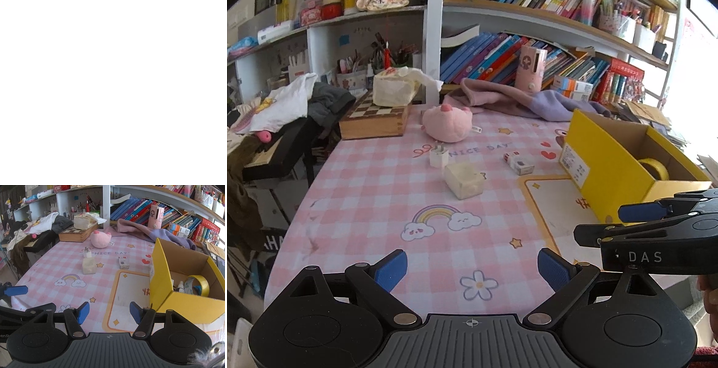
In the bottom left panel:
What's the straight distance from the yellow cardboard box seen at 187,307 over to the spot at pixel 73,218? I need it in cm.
95.3 cm.
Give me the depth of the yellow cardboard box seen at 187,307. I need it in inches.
6.3 in.
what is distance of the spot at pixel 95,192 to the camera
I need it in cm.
68.1 cm.
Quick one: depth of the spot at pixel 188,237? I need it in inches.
22.1 in.
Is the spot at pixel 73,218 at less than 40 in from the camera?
Yes.
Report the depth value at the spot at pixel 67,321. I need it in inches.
2.7 in.
